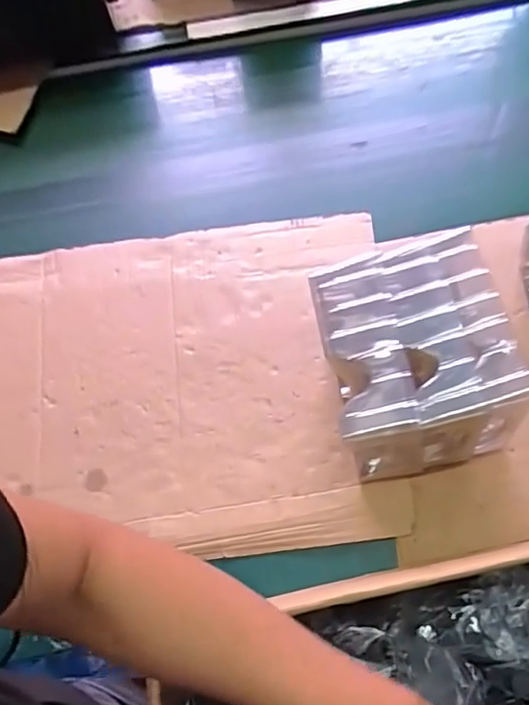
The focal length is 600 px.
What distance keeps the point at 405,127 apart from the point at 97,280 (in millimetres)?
415

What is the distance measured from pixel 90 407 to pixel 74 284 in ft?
0.490

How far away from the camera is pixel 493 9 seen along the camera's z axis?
33.69 inches

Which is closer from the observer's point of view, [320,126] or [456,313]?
[456,313]

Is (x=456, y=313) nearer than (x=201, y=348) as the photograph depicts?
Yes

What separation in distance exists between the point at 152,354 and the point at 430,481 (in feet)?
1.084

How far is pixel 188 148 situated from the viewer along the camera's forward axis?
83.1 centimetres

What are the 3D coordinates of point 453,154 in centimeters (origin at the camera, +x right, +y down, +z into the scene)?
(23.9, -22.9, 78.9)

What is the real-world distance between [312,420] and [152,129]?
44.3 centimetres

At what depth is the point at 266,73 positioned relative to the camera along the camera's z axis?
874 millimetres

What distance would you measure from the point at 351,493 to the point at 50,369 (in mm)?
351

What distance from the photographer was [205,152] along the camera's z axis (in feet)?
2.687

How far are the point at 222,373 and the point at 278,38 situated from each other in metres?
0.465

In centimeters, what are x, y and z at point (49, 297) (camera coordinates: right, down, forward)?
(-22.7, -4.4, 73.8)

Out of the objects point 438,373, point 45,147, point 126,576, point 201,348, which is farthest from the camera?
point 45,147

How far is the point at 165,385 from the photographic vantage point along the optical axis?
675 mm

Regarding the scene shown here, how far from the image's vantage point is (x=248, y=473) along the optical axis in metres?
0.618

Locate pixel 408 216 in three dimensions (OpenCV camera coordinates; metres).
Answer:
(0.184, -0.156, 0.786)

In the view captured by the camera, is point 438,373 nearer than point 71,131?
Yes

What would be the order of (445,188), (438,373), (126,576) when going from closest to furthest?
(126,576) < (438,373) < (445,188)

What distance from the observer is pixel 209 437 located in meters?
0.646

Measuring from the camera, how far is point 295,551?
1.896ft

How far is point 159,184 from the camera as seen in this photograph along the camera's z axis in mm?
814
